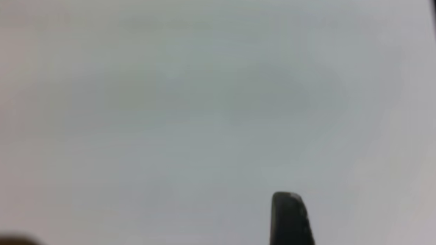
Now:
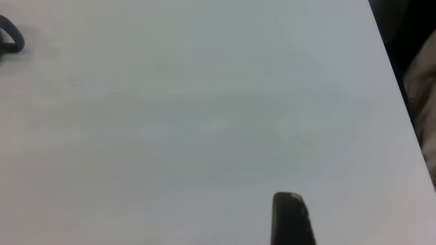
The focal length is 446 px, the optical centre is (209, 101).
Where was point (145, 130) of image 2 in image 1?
[165, 61]
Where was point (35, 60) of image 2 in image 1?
out of view
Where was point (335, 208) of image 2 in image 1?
[357, 156]
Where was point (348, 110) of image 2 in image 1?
[382, 54]
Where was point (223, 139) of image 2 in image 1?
[246, 76]
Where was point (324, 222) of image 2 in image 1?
[344, 169]
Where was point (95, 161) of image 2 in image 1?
[112, 90]
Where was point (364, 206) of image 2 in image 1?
[387, 156]
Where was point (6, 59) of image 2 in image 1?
out of view
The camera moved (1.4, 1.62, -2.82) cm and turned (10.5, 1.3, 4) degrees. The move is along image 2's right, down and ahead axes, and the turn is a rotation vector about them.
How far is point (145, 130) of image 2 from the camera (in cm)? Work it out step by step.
In image 1: (165, 61)
Lens distortion: small
With the camera's turn undone = (165, 61) rotated by (-10.5, -1.3, -4) degrees = (155, 146)
Disparity in y = 146 − 130 = 16 px
Pixels from centre = 146 − 101 = 45 px
Depth = (focal length × move down − pixels from centre × move ahead) ÷ disparity = (446 × 1.62 − 45 × (-2.82)) ÷ 16 = (722.52 − (-126.9)) ÷ 16 = 849.42 ÷ 16 = 53.1 cm
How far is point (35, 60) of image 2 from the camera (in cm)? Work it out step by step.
In image 1: out of view, so can't triangulate
Estimated depth ≈ 57.9 cm
